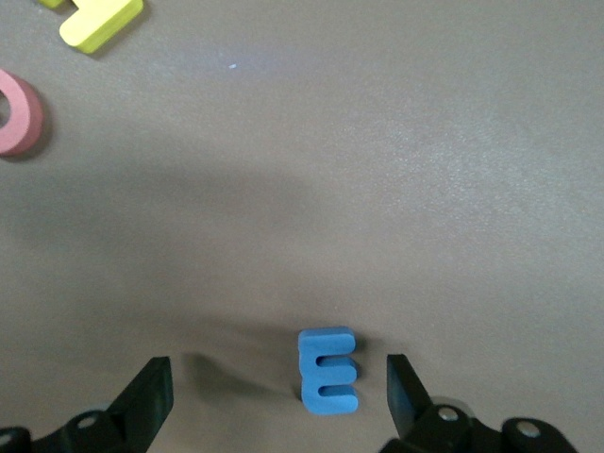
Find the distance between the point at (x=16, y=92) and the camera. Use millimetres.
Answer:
137 millimetres
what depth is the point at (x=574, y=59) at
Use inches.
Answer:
5.7 inches
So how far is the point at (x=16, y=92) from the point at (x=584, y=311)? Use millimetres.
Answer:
250 millimetres
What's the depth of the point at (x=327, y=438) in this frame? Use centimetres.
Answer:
16.6 centimetres
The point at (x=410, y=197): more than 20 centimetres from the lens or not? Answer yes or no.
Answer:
No
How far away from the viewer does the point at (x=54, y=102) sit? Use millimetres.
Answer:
143 millimetres
